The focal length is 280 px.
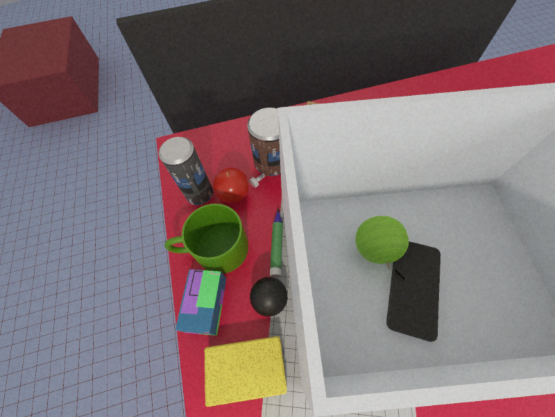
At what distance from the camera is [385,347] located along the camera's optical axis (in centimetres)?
40.8

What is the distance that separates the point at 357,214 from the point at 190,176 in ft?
0.97

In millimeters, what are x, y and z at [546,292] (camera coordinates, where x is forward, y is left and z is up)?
(434, -412, -129)

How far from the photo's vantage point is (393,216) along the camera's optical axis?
50.4cm

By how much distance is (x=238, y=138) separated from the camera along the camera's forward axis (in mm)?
606

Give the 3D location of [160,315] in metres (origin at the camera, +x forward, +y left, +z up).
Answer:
(1.115, 0.460, -0.421)

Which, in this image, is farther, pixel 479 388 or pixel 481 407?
pixel 481 407

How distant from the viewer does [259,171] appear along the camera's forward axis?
555 millimetres

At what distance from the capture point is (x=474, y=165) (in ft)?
1.53

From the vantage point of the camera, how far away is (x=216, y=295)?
409 millimetres

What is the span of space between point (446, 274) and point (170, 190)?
507mm

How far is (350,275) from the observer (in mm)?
458

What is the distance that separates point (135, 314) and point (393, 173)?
3.621 feet

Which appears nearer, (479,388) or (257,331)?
(479,388)

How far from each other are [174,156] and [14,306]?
1266mm

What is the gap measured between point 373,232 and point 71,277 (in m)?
1.31

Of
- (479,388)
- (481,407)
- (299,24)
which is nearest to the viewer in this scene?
(479,388)

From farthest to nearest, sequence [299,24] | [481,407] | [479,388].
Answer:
[299,24], [481,407], [479,388]

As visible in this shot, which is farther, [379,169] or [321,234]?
[321,234]

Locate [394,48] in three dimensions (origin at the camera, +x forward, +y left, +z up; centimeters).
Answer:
(83.6, -34.5, 47.2)

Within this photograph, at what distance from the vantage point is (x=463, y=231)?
0.48 metres

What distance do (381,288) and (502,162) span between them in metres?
0.29

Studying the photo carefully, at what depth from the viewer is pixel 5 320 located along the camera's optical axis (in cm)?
112.8
